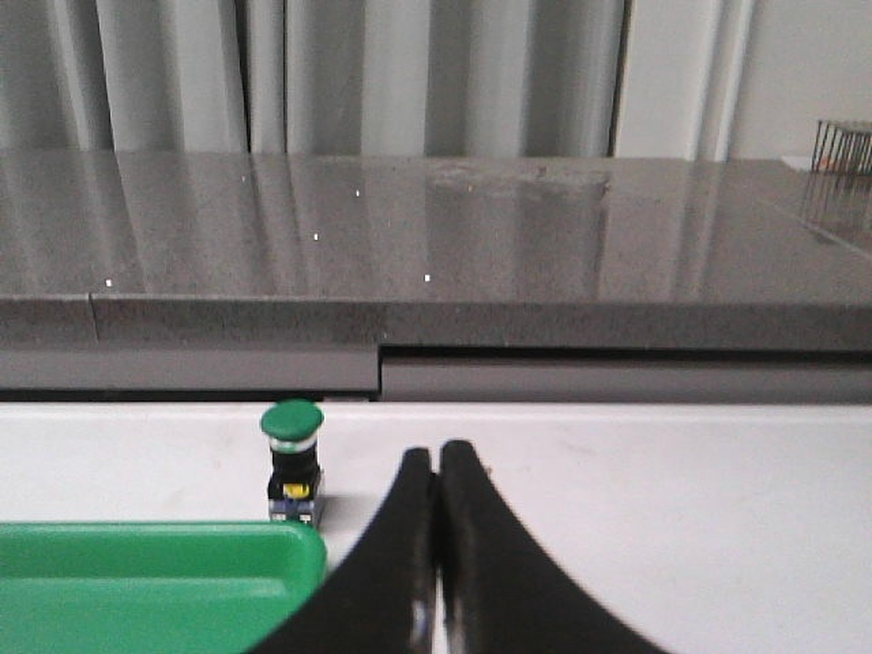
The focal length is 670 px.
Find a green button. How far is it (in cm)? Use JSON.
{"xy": [292, 421], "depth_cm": 41.2}
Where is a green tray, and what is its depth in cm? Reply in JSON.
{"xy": [98, 586], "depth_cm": 39.2}
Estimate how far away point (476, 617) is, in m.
0.066
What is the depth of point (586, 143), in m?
1.103
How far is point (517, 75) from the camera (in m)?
1.068
